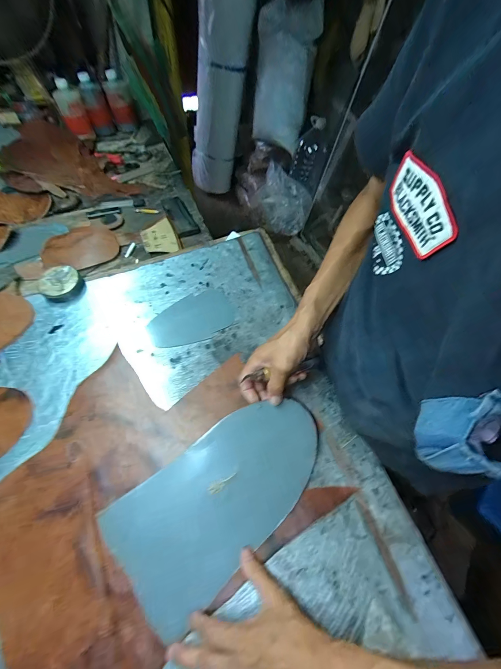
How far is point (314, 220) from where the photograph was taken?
177.9 centimetres

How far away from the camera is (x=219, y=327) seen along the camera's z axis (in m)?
0.519

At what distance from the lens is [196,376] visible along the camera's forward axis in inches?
18.70

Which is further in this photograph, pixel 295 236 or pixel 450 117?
pixel 295 236

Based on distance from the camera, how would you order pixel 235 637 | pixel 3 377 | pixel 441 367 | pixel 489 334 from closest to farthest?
pixel 489 334
pixel 441 367
pixel 235 637
pixel 3 377

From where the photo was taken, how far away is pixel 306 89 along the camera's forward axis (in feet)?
5.015

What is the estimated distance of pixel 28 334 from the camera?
0.514 m

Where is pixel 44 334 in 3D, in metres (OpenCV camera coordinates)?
(-0.382, -0.001, 0.515)

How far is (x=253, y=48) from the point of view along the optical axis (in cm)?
178.8

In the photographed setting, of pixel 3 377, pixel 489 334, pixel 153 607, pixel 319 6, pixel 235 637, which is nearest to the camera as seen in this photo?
pixel 489 334

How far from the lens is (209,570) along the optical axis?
1.131 feet

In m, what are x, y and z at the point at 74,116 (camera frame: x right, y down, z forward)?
(-0.522, -0.644, 0.824)

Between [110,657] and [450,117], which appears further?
[110,657]

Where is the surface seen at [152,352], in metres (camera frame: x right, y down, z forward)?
(-0.176, 0.032, 0.498)

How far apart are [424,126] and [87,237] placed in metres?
0.670

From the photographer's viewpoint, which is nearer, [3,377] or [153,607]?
[153,607]

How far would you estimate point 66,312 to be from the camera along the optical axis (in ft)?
1.753

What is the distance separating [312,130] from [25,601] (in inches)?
77.98

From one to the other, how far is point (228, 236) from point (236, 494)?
500 millimetres

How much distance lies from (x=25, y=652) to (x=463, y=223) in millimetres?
597

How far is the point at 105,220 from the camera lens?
694 millimetres

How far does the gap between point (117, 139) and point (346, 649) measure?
124.8 cm

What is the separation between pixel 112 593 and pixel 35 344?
16.05 inches
